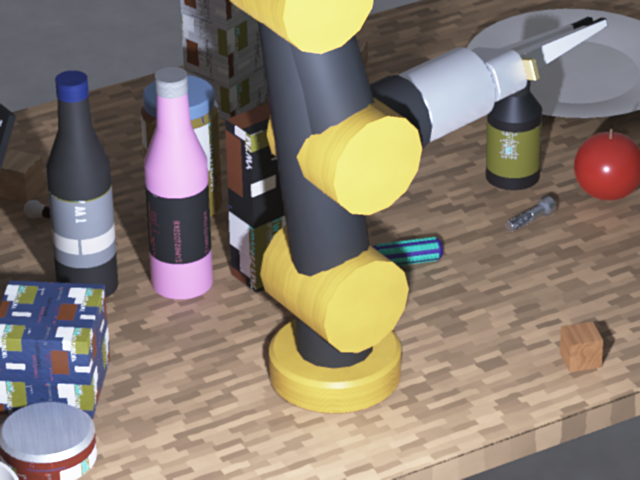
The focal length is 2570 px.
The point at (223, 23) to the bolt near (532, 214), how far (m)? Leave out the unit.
0.39
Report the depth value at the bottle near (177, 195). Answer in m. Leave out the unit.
2.42
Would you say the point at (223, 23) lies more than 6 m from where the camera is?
no
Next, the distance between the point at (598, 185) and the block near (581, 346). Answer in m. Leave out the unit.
0.27
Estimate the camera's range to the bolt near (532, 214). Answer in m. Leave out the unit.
2.57
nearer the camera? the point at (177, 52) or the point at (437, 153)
point at (437, 153)
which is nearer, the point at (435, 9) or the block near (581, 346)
block near (581, 346)
